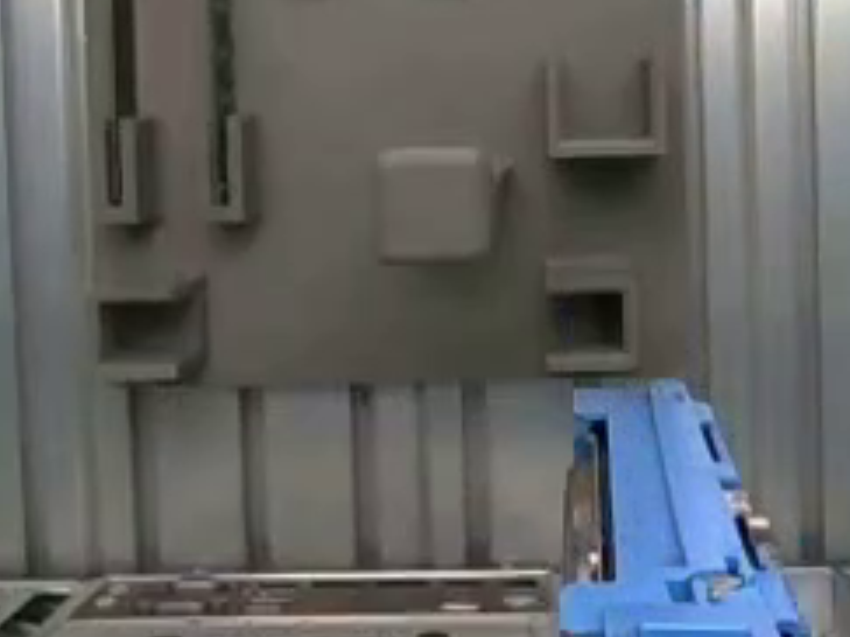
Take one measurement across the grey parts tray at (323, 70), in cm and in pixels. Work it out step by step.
Actual size ~ 20.3 cm
Opposite edges: (89, 76), (684, 61)
Size in the image = sqrt((684 - 89)**2 + (76 - 61)**2) = 595 px
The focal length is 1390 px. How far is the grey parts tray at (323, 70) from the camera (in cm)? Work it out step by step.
Depth = focal length * actual size / size in the image = 1390 * 20.3 / 595 = 47.4 cm
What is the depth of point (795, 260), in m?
0.49
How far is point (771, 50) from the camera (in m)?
0.49
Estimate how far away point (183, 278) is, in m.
0.47
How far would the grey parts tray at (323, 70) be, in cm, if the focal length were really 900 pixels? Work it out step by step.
Depth = focal length * actual size / size in the image = 900 * 20.3 / 595 = 30.7 cm
